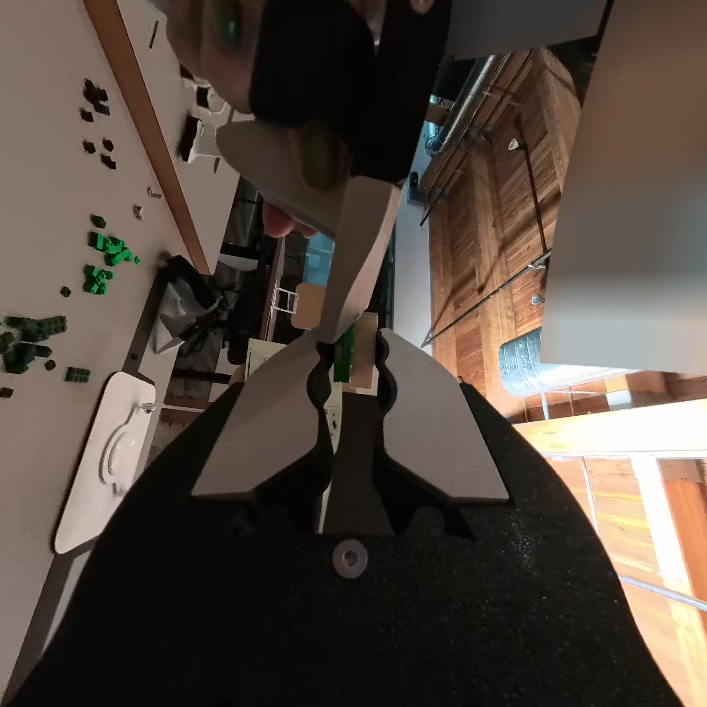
depth from camera for pixel (634, 422)
A. 172 cm
B. 294 cm
=> A
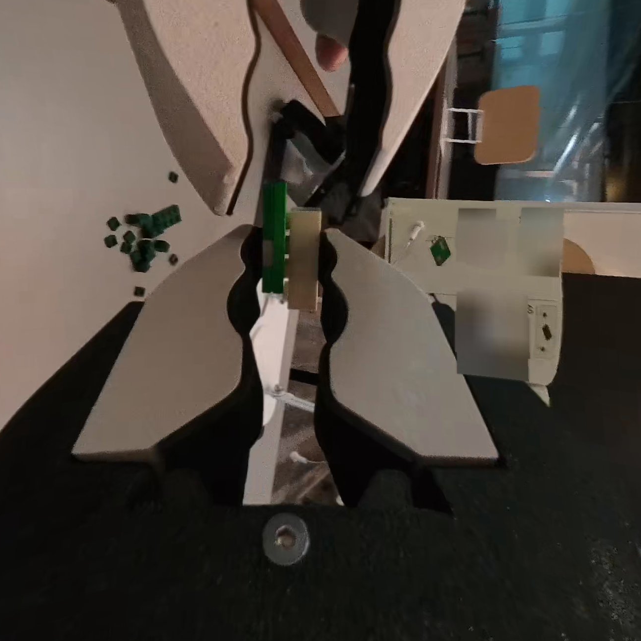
depth from camera for pixel (505, 79)
A. 379 cm
B. 814 cm
C. 176 cm
D. 82 cm
=> A
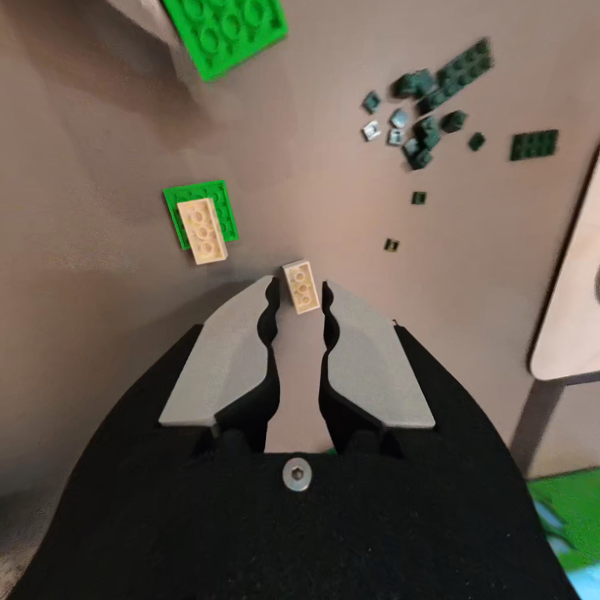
depth from camera for pixel (445, 78)
A. 14 cm
B. 27 cm
=> A
